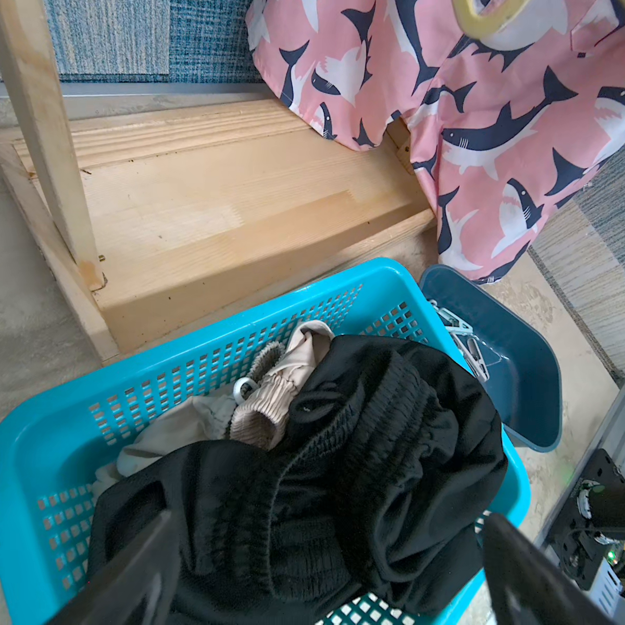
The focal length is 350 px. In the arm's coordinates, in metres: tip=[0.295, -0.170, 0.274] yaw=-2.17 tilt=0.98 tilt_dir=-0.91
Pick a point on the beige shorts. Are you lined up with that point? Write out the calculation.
Beige shorts: pixel (280, 378)
Spot straight below the gripper: (241, 490)
Offset right in the image ≈ 0.024 m
Offset up in the image ≈ 0.071 m
Image right, in the arm's axes = (cos(yaw), sin(yaw)) = (cos(-2.17), sin(-2.17)) = (-0.564, -0.826)
Image up, in the arm's axes = (-sin(yaw), cos(yaw)) = (0.826, -0.564)
Move = offset right * image right + offset up * image up = 0.024 * (-0.564, -0.826) + 0.071 * (0.826, -0.564) = (0.045, -0.060) m
New position = tip + move = (0.295, -0.170) + (0.045, -0.060) = (0.340, -0.230) m
Length of the move = sqrt(0.045^2 + (-0.060)^2) = 0.075 m
Lined up (within 0.02 m)? 0.075 >= 0.02, so no
